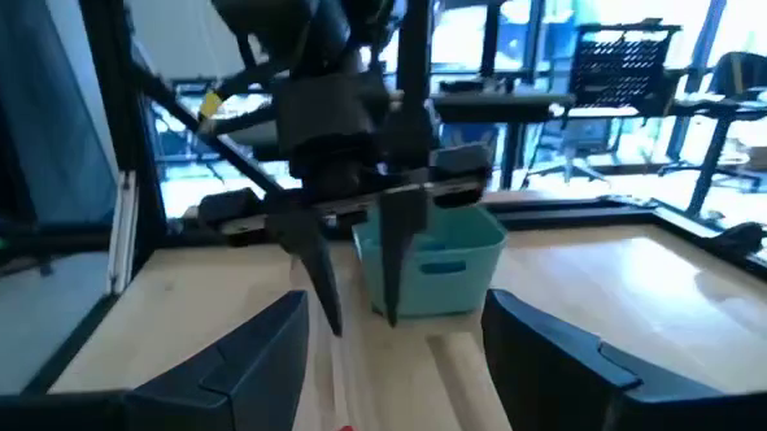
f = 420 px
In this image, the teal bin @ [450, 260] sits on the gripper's right.
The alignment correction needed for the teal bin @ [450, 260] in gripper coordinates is 7.2 centimetres to the right and 10.2 centimetres down.
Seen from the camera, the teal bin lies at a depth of 38.8 centimetres.
